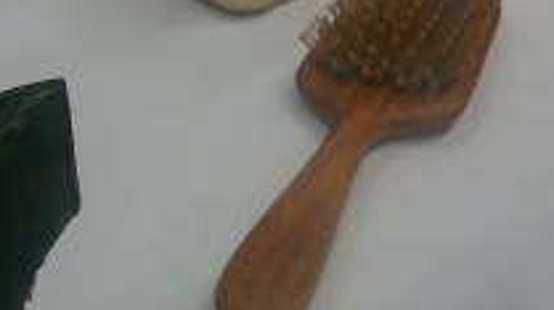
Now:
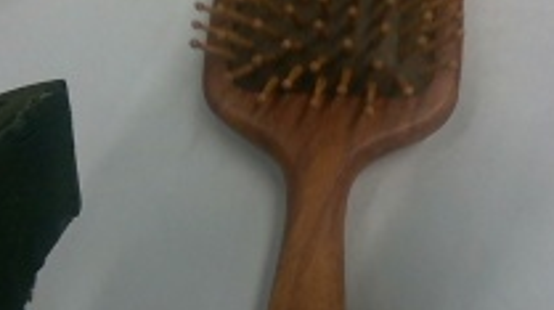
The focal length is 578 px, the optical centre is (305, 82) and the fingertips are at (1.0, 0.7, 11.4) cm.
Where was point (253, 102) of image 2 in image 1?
[326, 81]
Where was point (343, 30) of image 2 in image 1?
[396, 53]
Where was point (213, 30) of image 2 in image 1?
[316, 38]
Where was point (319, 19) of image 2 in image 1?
[381, 44]
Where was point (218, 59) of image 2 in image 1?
[313, 55]
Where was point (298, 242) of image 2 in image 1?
[319, 157]
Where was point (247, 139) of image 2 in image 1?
[312, 110]
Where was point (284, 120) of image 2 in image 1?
[343, 91]
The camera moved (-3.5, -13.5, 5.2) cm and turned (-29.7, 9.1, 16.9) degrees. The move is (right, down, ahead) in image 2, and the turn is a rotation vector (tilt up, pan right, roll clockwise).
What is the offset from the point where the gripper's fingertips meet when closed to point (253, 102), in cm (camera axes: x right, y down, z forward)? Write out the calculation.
In image 1: (326, 81)
Lens distortion: small
Corrected for the turn = (326, 81) rotated by (29.7, -9.1, -16.9) degrees = (178, -238)
Shift in y = -238 - 102 = -340 px
Pixels from centre = -238 - 82 = -320 px
Depth = (focal length * move down - pixels from centre * move ahead) / shift = (578 * (-13.5) - (-320) * 5.2) / (-340) = (-7803 - (-1664)) / (-340) = -6139 / (-340) = 18.1 cm
Right of the camera = (x - centre x) * depth / focal length = (253 - 305) * 18.1 / 578 = -1.6 cm
Down from the camera = (y - centre y) * depth / focal length = (102 - 82) * 18.1 / 578 = 0.6 cm
From the fingertips = (right, down, depth) - fingertips = (-1.6, 0.6, 18.1) - (1.0, 0.7, 11.4) = (-2.6, -0.1, 6.7) cm
Is that point where the fingertips would close? no
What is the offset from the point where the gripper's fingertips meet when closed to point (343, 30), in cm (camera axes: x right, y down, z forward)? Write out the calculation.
In image 1: (396, 53)
Lens distortion: small
Corrected for the turn = (396, 53) rotated by (29.7, -9.1, -16.9) degrees = (246, -298)
Shift in y = -298 - 30 = -328 px
Pixels from centre = -298 - 82 = -380 px
Depth = (focal length * move down - pixels from centre * move ahead) / shift = (578 * (-13.5) - (-380) * 5.2) / (-328) = (-7803 - (-1976)) / (-328) = -5827 / (-328) = 17.8 cm
Right of the camera = (x - centre x) * depth / focal length = (343 - 305) * 17.8 / 578 = 1.2 cm
Down from the camera = (y - centre y) * depth / focal length = (30 - 82) * 17.8 / 578 = -1.6 cm
From the fingertips = (right, down, depth) - fingertips = (1.2, -1.6, 17.8) - (1.0, 0.7, 11.4) = (0.2, -2.3, 6.4) cm
Is that point where the fingertips would close? no
